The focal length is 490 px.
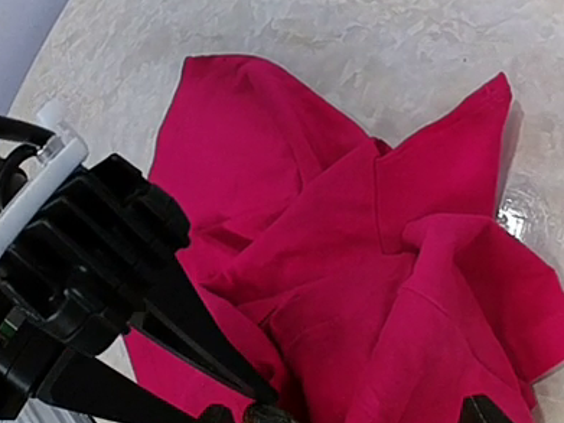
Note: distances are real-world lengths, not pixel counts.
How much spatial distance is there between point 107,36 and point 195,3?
0.153 meters

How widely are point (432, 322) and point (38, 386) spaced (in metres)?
0.139

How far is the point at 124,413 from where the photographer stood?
0.496ft

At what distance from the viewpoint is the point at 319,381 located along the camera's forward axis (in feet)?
0.656

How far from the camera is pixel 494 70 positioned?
27.9cm

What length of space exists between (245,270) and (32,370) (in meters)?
0.177

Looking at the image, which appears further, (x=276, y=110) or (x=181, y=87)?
(x=181, y=87)

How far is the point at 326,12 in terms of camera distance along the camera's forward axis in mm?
368

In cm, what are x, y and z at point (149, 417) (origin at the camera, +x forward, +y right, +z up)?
(15.6, -4.7, -7.1)

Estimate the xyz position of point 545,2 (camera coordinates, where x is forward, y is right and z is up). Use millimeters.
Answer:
(268, 171, 136)

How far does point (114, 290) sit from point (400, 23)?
27.8cm

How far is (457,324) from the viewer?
181 mm

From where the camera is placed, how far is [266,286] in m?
0.301

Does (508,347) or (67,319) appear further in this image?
(508,347)

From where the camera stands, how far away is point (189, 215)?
0.384 meters

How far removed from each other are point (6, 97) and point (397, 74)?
0.669 m

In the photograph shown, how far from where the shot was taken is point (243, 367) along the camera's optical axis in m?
0.176

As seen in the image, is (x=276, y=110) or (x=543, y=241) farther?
(x=276, y=110)

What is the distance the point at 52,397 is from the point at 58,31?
0.671 metres

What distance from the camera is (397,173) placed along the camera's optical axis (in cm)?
26.8

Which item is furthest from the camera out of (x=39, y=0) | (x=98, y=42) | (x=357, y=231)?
(x=39, y=0)

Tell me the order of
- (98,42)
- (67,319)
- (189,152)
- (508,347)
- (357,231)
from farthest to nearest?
(98,42) → (189,152) → (357,231) → (508,347) → (67,319)

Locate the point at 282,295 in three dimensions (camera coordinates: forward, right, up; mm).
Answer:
(292, 0, -50)
